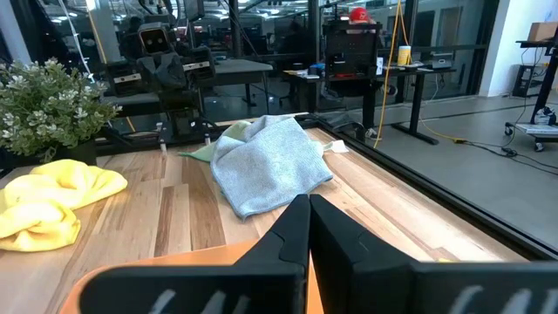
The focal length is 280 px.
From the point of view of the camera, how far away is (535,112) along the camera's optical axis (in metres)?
3.104

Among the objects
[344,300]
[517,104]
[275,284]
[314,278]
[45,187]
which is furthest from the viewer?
[517,104]

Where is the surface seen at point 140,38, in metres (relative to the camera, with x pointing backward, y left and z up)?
(-0.513, 0.259, 0.219)

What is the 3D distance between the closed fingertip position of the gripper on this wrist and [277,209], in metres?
0.341

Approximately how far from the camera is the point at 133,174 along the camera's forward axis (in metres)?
0.579

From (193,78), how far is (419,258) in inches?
19.17

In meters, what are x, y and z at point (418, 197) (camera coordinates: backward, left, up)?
(-0.461, -0.222, -0.064)

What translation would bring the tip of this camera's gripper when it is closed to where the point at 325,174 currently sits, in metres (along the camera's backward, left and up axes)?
(-0.378, -0.063, -0.008)

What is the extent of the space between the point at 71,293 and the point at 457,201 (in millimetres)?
510

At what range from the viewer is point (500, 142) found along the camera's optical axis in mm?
2914

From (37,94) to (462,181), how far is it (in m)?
2.585

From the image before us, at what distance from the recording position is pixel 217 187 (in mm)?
515

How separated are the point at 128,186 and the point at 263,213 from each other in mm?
283

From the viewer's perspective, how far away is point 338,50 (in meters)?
2.308

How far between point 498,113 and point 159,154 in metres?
4.398

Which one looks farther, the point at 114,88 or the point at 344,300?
the point at 114,88

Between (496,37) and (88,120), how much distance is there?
4981 millimetres

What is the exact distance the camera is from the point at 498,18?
3.821 meters

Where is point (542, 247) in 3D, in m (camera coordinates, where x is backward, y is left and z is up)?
(-0.324, -0.301, -0.103)

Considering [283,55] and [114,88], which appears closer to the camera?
[114,88]

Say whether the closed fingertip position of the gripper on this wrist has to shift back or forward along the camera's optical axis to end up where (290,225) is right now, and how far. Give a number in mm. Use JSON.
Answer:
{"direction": "back", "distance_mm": 31}

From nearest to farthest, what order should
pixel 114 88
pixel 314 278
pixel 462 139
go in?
1. pixel 314 278
2. pixel 114 88
3. pixel 462 139

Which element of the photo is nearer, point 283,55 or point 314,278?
point 314,278

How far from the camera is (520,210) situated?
1863 millimetres

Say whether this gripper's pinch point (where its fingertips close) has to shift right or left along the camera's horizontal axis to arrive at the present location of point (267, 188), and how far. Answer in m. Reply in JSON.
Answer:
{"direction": "left", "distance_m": 0.035}

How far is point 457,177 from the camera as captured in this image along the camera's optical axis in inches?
91.58

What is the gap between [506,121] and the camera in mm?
3462
